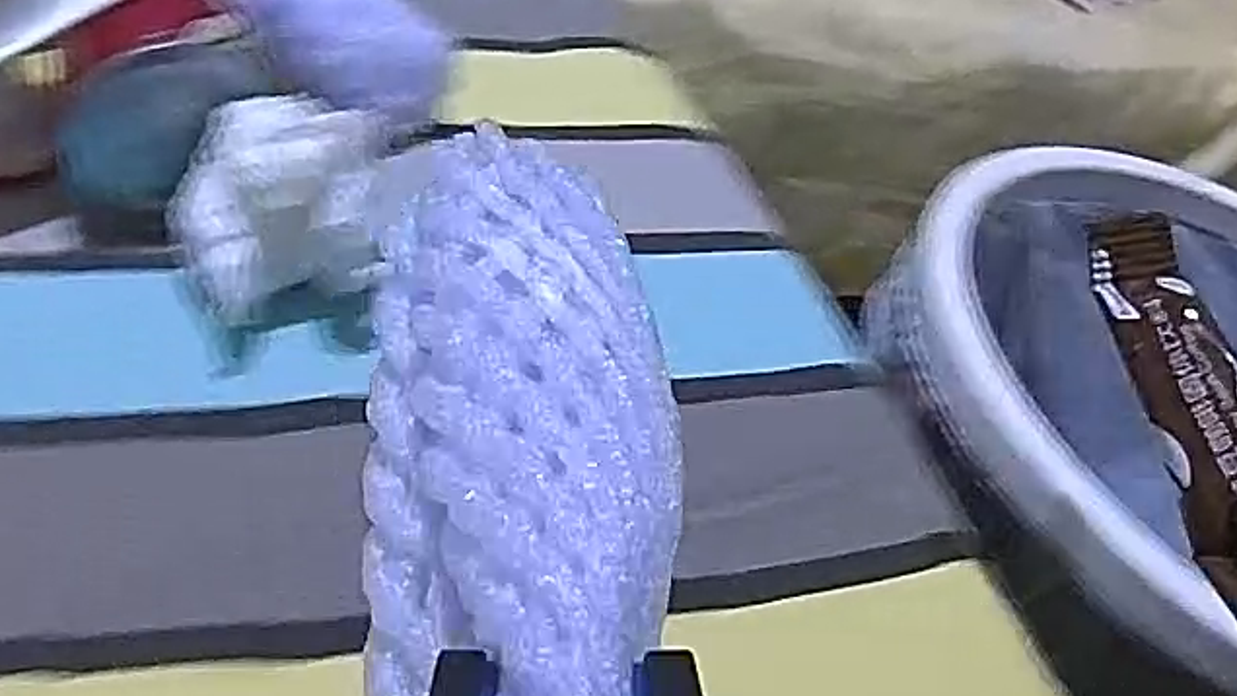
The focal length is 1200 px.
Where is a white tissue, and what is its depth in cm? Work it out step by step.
Position in the image: (269, 210)
Edges: (276, 98), (276, 296)
Size in pixels = 296 - 98 = 198 px
Real size ≈ 4.0 cm
Depth = focal length × real size / size in pixels = 1200 × 4.0 / 198 = 24.2 cm
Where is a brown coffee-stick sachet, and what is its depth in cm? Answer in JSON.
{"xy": [1208, 376], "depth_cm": 17.6}
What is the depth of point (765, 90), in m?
0.640
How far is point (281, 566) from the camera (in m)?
0.200
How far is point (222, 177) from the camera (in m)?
0.229
